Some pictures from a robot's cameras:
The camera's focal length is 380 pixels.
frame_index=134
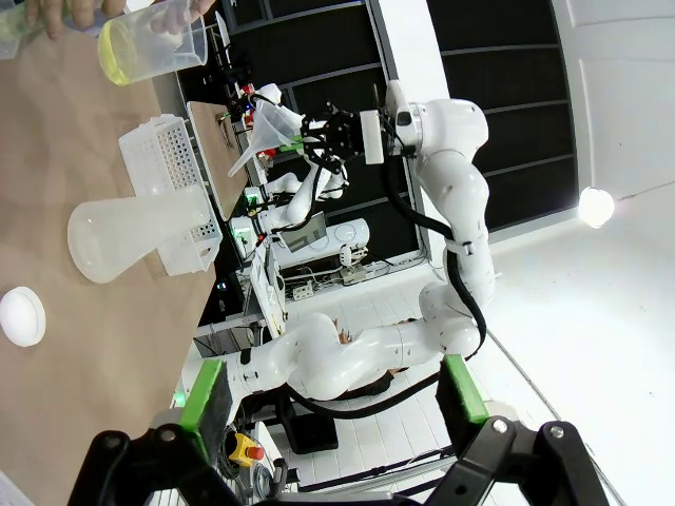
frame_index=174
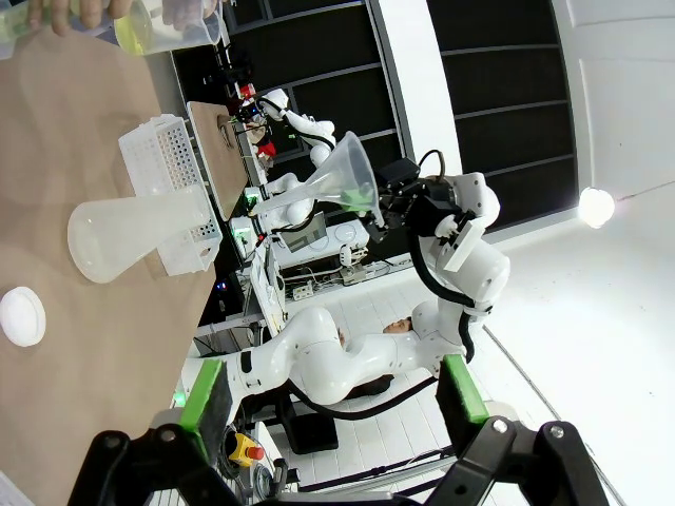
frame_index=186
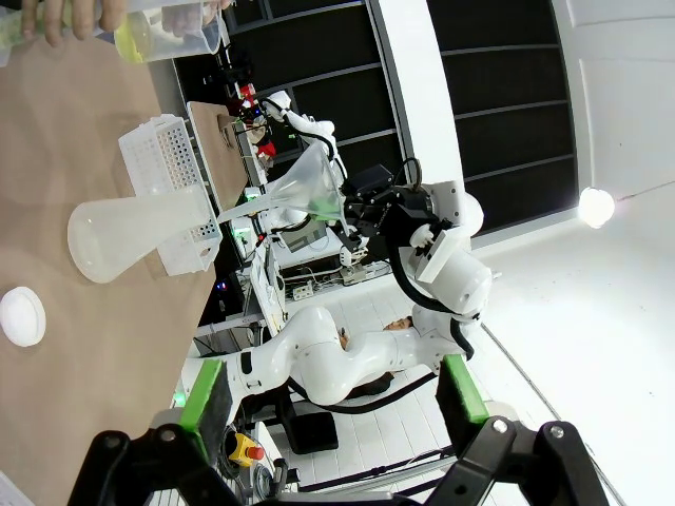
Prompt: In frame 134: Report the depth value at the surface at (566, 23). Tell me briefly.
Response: About 3.64 m from the camera.

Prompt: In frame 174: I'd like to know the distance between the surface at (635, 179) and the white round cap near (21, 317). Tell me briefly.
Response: Just about 5.35 m.

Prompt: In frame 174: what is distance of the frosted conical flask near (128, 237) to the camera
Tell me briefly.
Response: Around 0.40 m.

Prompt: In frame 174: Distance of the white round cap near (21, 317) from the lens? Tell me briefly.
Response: The camera is 0.26 m from the white round cap near (21, 317).

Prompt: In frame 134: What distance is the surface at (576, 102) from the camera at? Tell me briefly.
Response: I'd say 4.16 m.

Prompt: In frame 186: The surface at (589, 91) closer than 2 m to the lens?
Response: no

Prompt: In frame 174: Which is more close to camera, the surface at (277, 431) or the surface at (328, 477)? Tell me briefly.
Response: The surface at (328, 477) is nearer.

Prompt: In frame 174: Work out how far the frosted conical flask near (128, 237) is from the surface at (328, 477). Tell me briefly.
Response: They're about 2.60 m apart.

